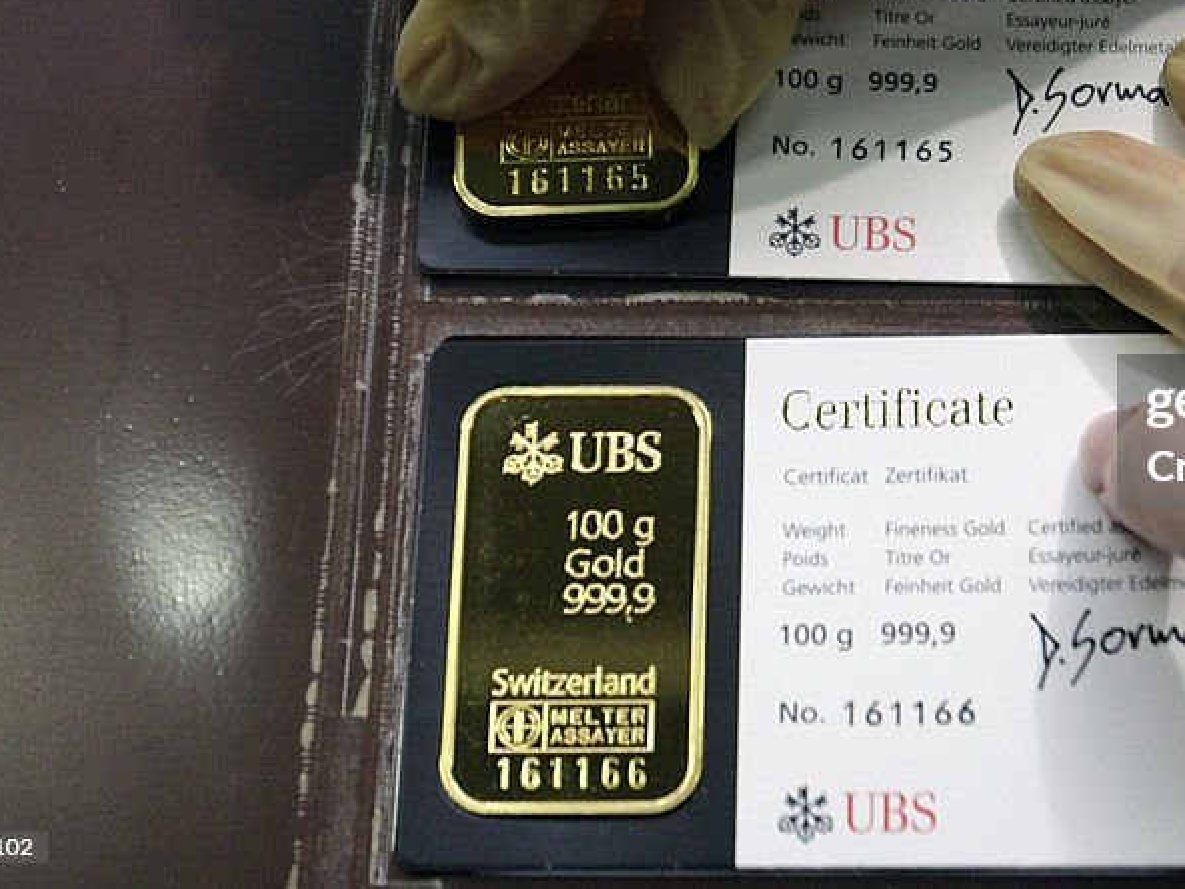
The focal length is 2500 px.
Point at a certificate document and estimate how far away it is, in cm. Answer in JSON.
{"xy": [815, 623], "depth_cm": 26.3}
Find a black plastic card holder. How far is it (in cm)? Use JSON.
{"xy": [713, 195], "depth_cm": 27.8}
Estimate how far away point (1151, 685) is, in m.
0.260
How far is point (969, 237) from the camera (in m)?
0.276
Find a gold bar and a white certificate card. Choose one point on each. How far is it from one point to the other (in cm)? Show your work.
Gold bar: pixel (579, 601), depth ~ 26.3 cm
White certificate card: pixel (985, 627), depth ~ 26.2 cm
Difference in the image plane ~ 4.3 cm
Depth difference = 26.3 - 26.2 = 0.1 cm
Distance = sqrt(difference in the image plane**2 + depth difference**2) = sqrt(4.3**2 + 0.1**2) = 4.3 cm
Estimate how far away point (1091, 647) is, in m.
0.262
